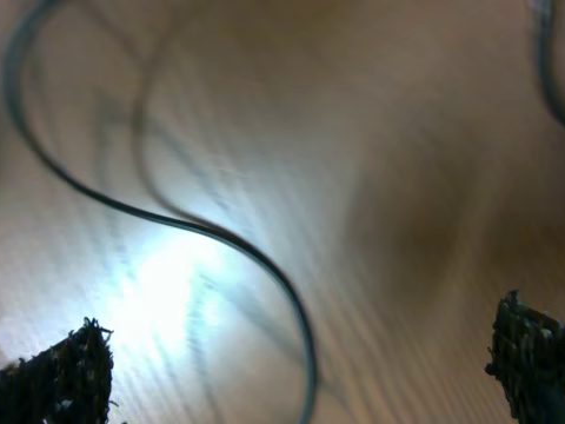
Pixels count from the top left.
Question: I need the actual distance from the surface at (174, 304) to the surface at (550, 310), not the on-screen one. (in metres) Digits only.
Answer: 0.199

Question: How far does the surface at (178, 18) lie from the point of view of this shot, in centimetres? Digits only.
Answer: 20.8

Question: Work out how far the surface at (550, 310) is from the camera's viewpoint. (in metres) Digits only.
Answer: 0.184

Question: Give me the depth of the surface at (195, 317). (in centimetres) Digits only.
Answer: 22.2

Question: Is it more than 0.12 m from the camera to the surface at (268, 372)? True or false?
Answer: true

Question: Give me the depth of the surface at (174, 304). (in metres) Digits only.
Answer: 0.224

